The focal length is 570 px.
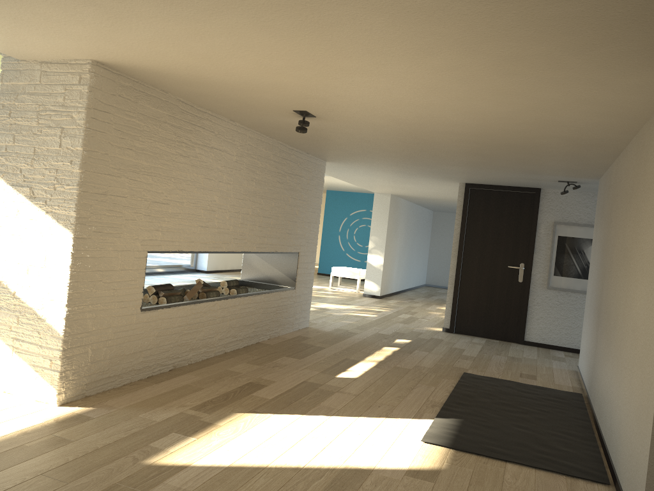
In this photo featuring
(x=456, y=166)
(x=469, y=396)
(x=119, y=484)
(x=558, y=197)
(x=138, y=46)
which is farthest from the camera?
(x=558, y=197)

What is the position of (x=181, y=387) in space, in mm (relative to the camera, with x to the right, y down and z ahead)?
(-971, 998, 3783)

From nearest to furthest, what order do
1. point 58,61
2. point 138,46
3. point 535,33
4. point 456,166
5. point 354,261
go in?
point 535,33, point 138,46, point 58,61, point 456,166, point 354,261

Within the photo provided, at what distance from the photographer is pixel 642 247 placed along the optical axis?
2.93 meters

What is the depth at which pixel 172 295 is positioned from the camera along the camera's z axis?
180 inches

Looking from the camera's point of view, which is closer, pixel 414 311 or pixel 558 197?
pixel 558 197

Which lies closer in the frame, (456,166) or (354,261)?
(456,166)

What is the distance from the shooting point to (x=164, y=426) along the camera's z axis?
3056 millimetres

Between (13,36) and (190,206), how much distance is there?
1.63m

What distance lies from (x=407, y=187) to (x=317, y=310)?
7.90ft

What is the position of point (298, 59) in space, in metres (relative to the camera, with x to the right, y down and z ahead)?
(-0.14, -0.86, 2.74)

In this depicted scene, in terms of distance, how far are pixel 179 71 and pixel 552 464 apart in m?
3.00

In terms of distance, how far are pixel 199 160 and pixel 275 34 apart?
2001 mm

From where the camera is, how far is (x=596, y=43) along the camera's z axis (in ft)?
7.00

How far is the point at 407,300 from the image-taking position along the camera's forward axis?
35.1 ft

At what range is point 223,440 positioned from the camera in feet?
9.68

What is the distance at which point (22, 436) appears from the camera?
2730mm

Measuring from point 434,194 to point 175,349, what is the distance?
6339 mm

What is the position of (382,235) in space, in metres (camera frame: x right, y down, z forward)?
(1.04, -0.05, 10.50)

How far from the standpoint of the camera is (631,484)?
8.35 ft

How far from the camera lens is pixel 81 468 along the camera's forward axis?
247cm

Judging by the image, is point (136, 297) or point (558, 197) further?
point (558, 197)

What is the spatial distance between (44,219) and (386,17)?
2283mm
